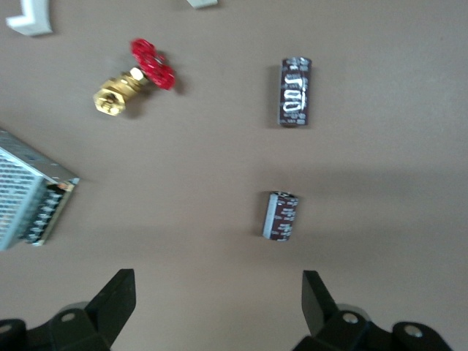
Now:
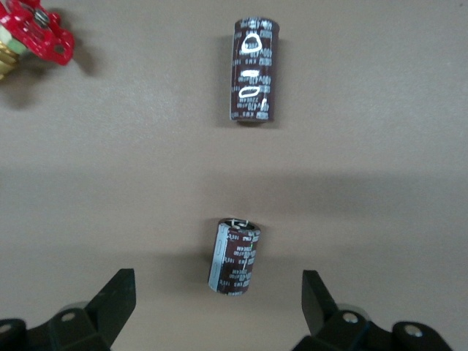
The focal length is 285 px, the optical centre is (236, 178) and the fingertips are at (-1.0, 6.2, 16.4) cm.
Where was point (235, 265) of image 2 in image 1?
[282, 221]
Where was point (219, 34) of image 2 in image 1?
[270, 64]
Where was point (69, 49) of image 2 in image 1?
[173, 80]
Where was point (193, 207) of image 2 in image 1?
[250, 184]
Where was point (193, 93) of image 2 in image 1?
[251, 105]
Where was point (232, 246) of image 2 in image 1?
[280, 208]
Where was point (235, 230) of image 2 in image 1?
[281, 197]
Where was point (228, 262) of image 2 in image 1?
[277, 219]
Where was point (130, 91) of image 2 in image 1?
[208, 104]
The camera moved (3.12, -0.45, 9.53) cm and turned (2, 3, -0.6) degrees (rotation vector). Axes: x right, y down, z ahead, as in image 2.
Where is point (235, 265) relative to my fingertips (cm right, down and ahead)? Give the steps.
In image 1: (282, 221)
Lens distortion: small
Without the rotation = (282, 221) rotated by (-2, -3, 0.6) degrees = (267, 231)
Disparity in y = 231 - 265 = -34 px
Pixels from centre = 231 - 178 = 53 px
Depth = (focal length * move down - pixels from centre * move ahead) / disparity = (285 * (-0.45) - 53 * 9.53) / (-34) = (-128.25 - 505.09) / (-34) = -633.34 / (-34) = 18.6 cm
Right of the camera = (x - centre x) * depth / focal length = (235 - 236) * 18.6 / 285 = -0.1 cm
Down from the camera = (y - centre y) * depth / focal length = (265 - 178) * 18.6 / 285 = 5.7 cm
Offset = (right, down, depth) - fingertips = (-0.1, 5.7, 18.6) - (-1.0, 6.2, 16.4) = (0.9, -0.5, 2.2) cm
Is that point where the fingertips would close? no
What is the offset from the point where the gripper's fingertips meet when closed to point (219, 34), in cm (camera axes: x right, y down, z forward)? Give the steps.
In image 1: (270, 64)
Lens distortion: small
Without the rotation = (270, 64) rotated by (-2, -3, 0.6) degrees = (256, 76)
Disparity in y = 76 - 34 = 42 px
Pixels from centre = 76 - 178 = -102 px
Depth = (focal length * move down - pixels from centre * move ahead) / disparity = (285 * (-0.45) - (-102) * 9.53) / 42 = (-128.25 - (-972.06)) / 42 = 843.81 / 42 = 20.1 cm
Right of the camera = (x - centre x) * depth / focal length = (219 - 236) * 20.1 / 285 = -1.2 cm
Down from the camera = (y - centre y) * depth / focal length = (34 - 178) * 20.1 / 285 = -10.2 cm
Offset = (right, down, depth) - fingertips = (-1.2, -10.2, 20.1) - (-1.0, 6.2, 16.4) = (-0.2, -16.4, 3.7) cm
Is that point where the fingertips would close? no
